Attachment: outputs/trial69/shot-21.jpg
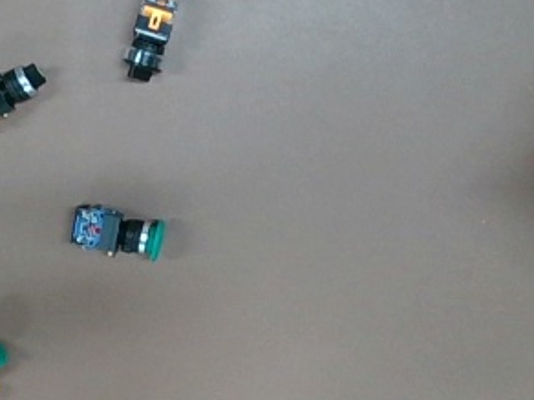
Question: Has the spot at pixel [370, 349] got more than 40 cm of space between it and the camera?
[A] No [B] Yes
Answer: [B] Yes

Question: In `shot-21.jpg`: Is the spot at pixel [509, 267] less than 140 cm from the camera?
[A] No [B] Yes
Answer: [B] Yes

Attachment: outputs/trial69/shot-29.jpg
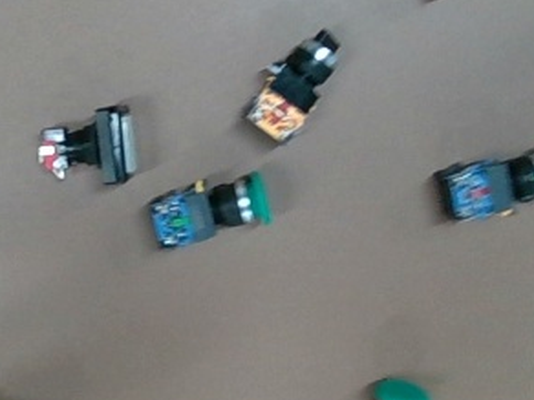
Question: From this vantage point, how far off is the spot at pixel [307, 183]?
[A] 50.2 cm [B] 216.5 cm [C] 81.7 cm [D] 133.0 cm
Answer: [A] 50.2 cm

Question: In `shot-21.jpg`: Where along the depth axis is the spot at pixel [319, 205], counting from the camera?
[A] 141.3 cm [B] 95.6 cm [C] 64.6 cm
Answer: [C] 64.6 cm

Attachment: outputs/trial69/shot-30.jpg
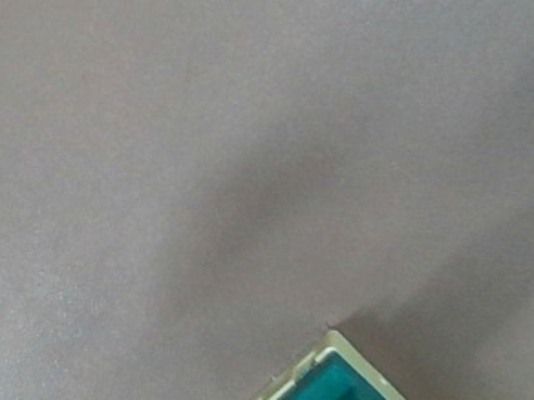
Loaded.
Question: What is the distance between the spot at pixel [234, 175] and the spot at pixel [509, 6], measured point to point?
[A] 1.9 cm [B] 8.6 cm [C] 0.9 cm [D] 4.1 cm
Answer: [B] 8.6 cm

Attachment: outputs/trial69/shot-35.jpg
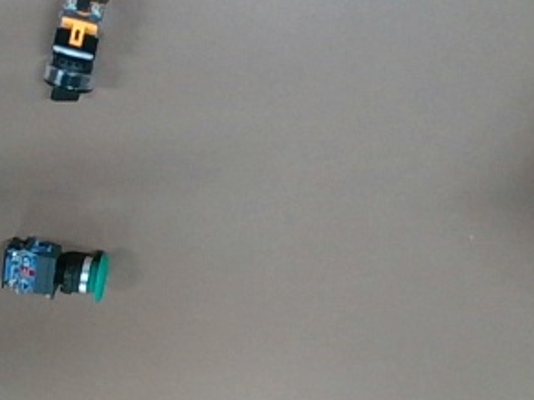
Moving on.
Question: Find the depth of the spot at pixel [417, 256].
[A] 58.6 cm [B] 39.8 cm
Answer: [A] 58.6 cm

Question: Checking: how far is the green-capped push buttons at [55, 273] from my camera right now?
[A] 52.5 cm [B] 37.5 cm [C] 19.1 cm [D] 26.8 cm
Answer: [A] 52.5 cm

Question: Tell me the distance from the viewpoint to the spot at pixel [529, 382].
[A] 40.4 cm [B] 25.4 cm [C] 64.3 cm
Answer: [C] 64.3 cm

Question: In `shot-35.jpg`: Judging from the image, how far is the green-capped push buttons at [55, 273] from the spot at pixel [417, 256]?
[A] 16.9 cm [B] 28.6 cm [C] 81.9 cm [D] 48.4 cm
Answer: [B] 28.6 cm

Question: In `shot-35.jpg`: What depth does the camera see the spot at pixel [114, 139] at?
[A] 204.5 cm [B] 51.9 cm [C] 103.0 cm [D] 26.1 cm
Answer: [B] 51.9 cm

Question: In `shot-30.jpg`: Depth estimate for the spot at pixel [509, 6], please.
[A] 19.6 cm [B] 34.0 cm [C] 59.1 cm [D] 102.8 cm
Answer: [A] 19.6 cm

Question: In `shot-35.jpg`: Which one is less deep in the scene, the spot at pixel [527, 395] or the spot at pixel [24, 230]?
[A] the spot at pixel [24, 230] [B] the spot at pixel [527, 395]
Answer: [A] the spot at pixel [24, 230]

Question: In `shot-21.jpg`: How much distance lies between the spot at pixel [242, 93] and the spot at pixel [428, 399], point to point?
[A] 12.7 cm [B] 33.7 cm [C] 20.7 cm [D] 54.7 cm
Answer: [B] 33.7 cm

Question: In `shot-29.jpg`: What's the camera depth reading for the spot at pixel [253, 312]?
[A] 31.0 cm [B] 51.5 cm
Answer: [B] 51.5 cm

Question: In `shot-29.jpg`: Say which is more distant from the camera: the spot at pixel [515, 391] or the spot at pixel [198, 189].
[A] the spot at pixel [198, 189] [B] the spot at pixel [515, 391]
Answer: [B] the spot at pixel [515, 391]

